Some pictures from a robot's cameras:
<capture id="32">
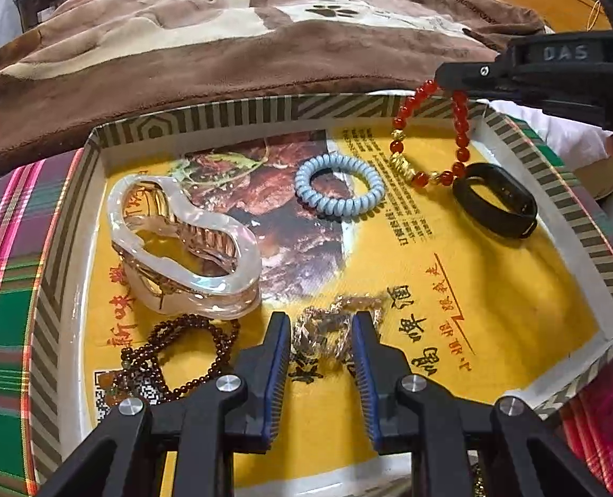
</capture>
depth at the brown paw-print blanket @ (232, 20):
54 cm
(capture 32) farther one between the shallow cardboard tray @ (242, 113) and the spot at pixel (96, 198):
the shallow cardboard tray @ (242, 113)
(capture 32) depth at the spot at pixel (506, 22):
78 cm
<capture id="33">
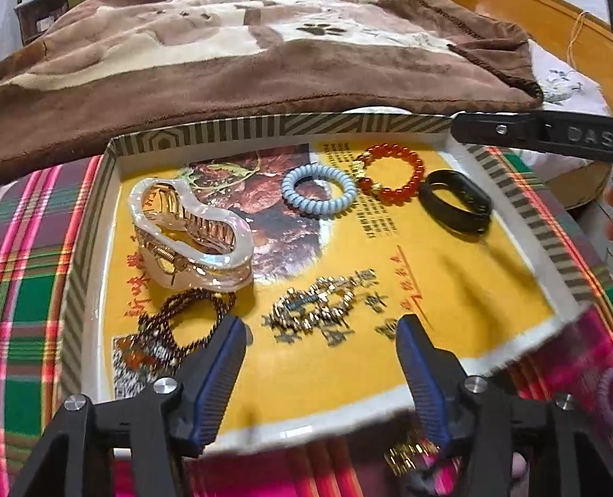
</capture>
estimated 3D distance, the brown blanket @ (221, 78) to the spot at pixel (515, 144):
46 cm
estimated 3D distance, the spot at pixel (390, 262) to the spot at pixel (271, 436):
13 cm
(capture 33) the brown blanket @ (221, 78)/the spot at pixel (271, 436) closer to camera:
the spot at pixel (271, 436)
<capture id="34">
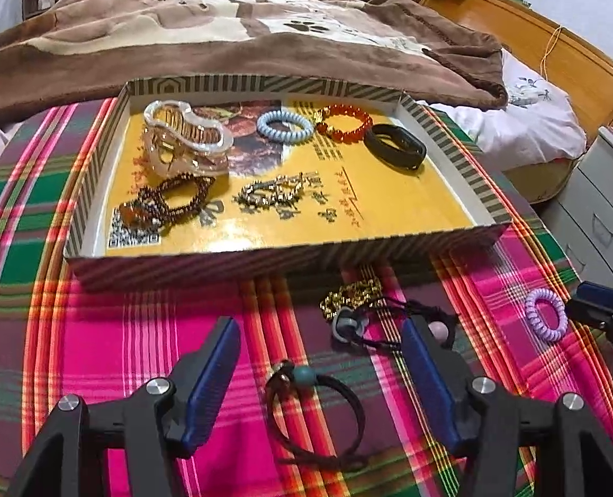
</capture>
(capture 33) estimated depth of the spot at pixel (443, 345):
18 cm
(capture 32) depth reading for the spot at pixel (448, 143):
25 cm
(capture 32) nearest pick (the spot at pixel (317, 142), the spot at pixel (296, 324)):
the spot at pixel (296, 324)
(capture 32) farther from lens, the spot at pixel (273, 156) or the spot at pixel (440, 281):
the spot at pixel (273, 156)
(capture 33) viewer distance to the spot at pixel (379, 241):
22 cm
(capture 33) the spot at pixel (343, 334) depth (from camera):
18 cm
